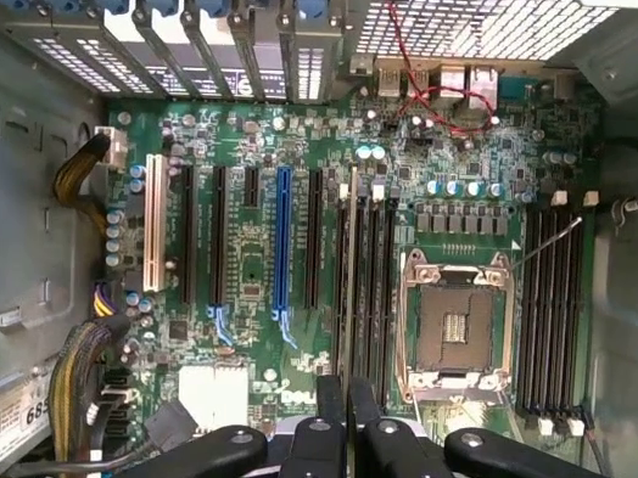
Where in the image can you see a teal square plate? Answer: can't see any teal square plate
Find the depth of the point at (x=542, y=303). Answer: ~31.6 cm
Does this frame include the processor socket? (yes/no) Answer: yes
